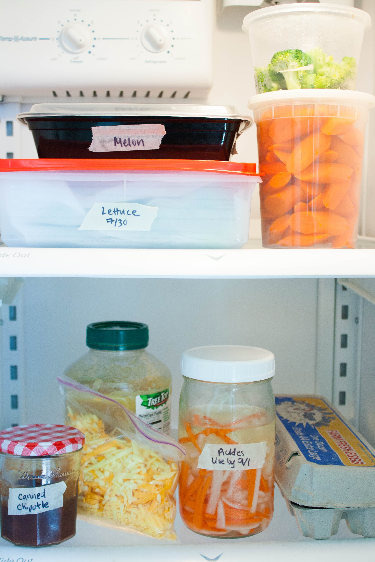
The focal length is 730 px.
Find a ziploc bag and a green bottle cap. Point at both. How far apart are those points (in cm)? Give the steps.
Ziploc bag: pixel (122, 465), depth ≈ 71.8 cm
Green bottle cap: pixel (117, 336), depth ≈ 77.8 cm
Offset across the image ≈ 12.2 cm
Depth offset = 77.8 − 71.8 = 6.0 cm
Total distance = √(offset across the image² + depth offset²) = √(12.2² + 6.0²) = 13.6 cm
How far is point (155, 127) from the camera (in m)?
0.706
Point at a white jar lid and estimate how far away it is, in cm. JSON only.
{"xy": [228, 363], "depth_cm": 70.4}
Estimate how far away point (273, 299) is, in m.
0.960
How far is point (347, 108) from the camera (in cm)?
68.2
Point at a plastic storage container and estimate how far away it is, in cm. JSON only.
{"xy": [135, 132], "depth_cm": 70.5}
